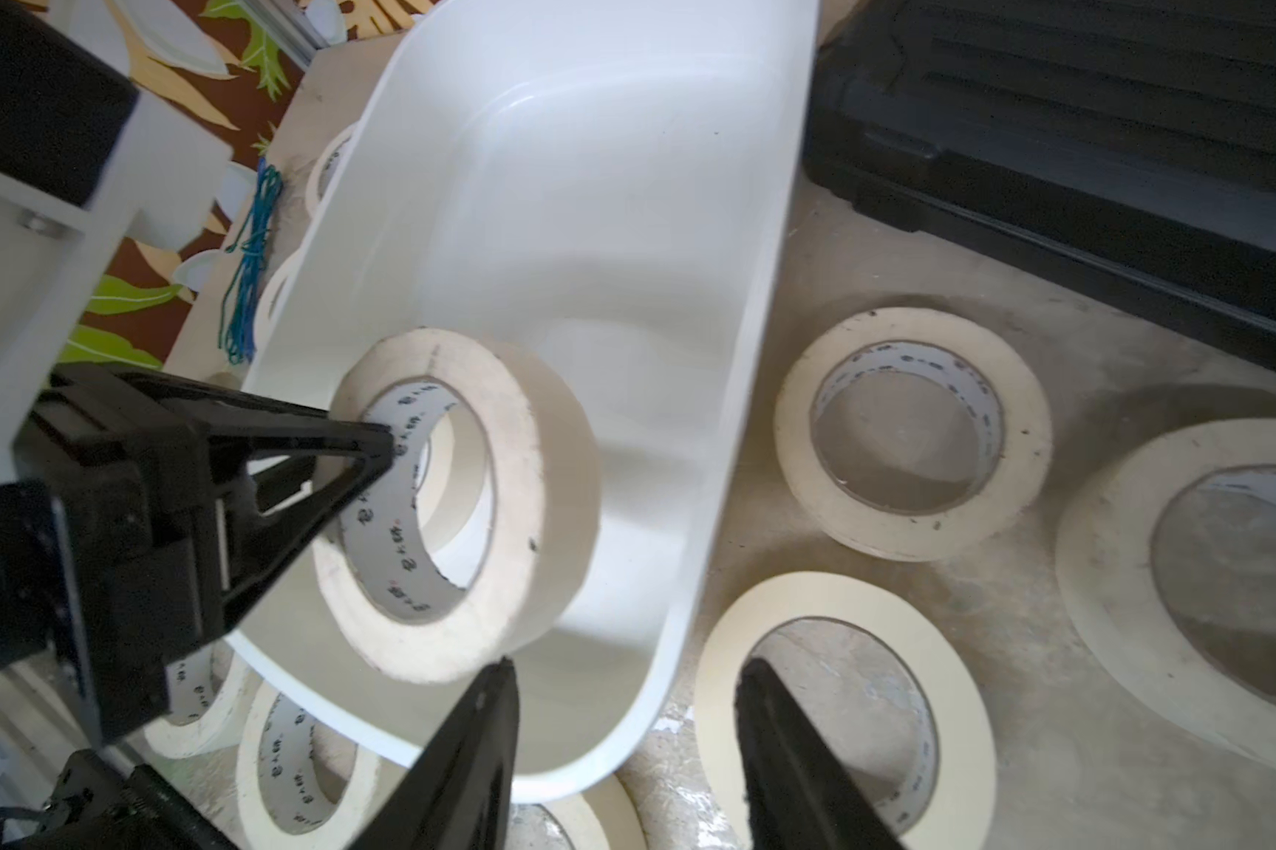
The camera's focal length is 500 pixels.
> Width of the roll seen at (926, 343) greater than 60 millimeters? Yes or no?
yes
> What's the distance from my viewpoint to the art tape seen at (428, 630)? Roughly is fine. Tell me briefly.
168 millimeters, roughly.
> Compute the depth of the roll seen at (926, 343) in camera coordinates. Roughly is fine. Tell me briefly.
Close to 243 millimeters.
